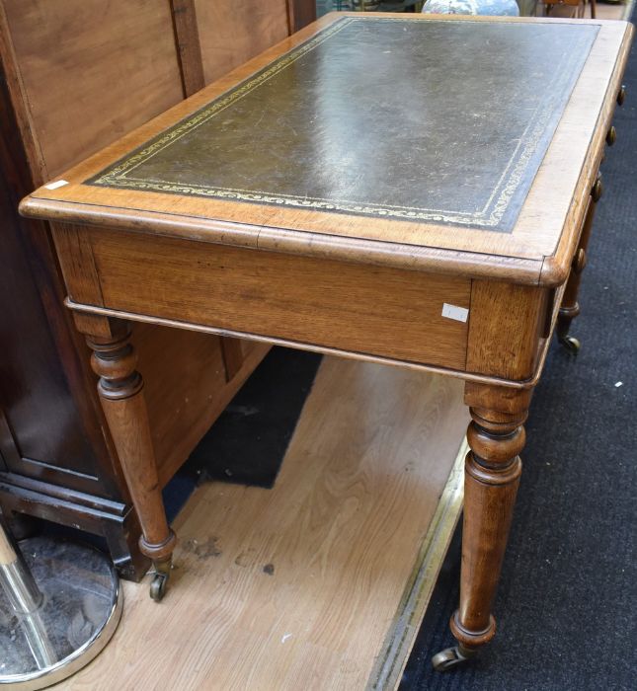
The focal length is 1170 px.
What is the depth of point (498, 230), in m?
1.80
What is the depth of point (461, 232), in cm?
180.2
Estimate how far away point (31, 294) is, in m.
2.19
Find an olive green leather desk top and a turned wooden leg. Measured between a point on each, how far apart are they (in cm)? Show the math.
Olive green leather desk top: at (380, 142), depth ≈ 211.4 cm
Turned wooden leg: at (486, 512), depth ≈ 202.3 cm
Gap across the image ≈ 67.7 cm
Depth gap = 211.4 - 202.3 = 9.1 cm
Straight-line distance = sqrt(gap across the image^2 + depth gap^2) = sqrt(67.7^2 + 9.1^2) = 68.3 cm
